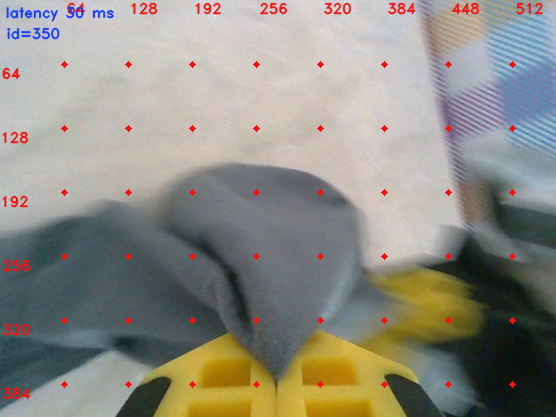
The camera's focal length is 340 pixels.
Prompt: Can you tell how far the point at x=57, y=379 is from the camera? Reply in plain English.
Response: The distance from the camera to the point at x=57, y=379 is 24.6 cm.

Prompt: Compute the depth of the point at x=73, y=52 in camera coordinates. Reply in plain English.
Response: Measured from the camera, the point at x=73, y=52 is 27.6 cm away.

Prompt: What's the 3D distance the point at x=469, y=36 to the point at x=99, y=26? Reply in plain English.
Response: A straight line from the point at x=469, y=36 to the point at x=99, y=26 would be 66.3 cm long.

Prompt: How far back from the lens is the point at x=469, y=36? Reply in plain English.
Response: The picture puts the point at x=469, y=36 at a depth of 65.1 cm.

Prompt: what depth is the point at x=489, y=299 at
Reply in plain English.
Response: The distance between the lens and the point at x=489, y=299 is 15.9 cm.

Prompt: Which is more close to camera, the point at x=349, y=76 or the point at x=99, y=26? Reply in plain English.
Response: Comparing the point at x=349, y=76 and the point at x=99, y=26, the smaller distance from the camera belongs to the point at x=99, y=26.

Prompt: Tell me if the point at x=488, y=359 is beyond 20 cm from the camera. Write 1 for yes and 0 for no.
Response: 0

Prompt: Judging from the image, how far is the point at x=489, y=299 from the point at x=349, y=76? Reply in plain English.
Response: The distance from the point at x=489, y=299 to the point at x=349, y=76 is 40.4 cm.

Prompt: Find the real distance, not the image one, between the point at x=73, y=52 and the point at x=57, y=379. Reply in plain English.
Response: The real-world distance between the point at x=73, y=52 and the point at x=57, y=379 is approximately 25.4 cm.

